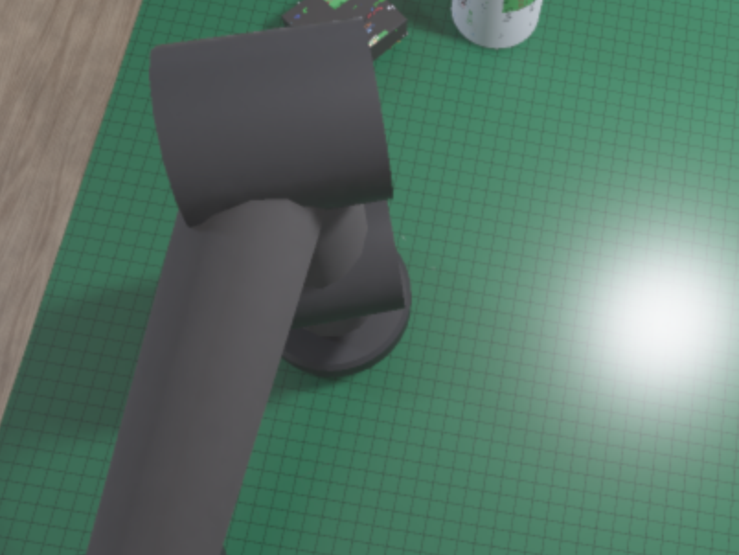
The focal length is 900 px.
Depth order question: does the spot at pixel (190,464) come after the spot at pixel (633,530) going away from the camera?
No.
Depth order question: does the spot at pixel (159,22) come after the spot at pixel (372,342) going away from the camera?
Yes.
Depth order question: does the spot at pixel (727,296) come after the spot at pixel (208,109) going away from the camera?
Yes.
